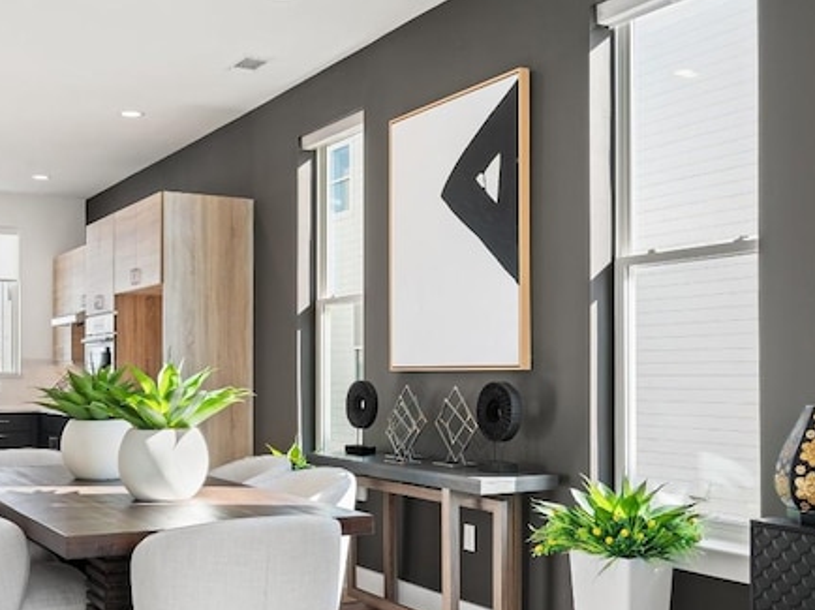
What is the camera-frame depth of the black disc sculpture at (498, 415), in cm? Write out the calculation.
Edges: (497, 381), (497, 443)
Actual size parallel to the image plane ≈ 24.4 cm
Size in the image = 443 - 381 = 62 px
Focal length ≈ 1030 px
Depth = focal length × actual size / size in the image = 1030 × 24.4 / 62 = 405.4 cm
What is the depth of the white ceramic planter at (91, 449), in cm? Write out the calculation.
Edges: (63, 429), (129, 429)
Actual size parallel to the image plane ≈ 25.4 cm
Size in the image = 129 - 63 = 66 px
Depth = focal length × actual size / size in the image = 1030 × 25.4 / 66 = 396.4 cm
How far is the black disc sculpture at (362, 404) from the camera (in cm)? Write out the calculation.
Edges: (362, 379), (362, 430)
Actual size parallel to the image plane ≈ 24.3 cm
Size in the image = 430 - 379 = 51 px
Depth = focal length × actual size / size in the image = 1030 × 24.3 / 51 = 490.8 cm
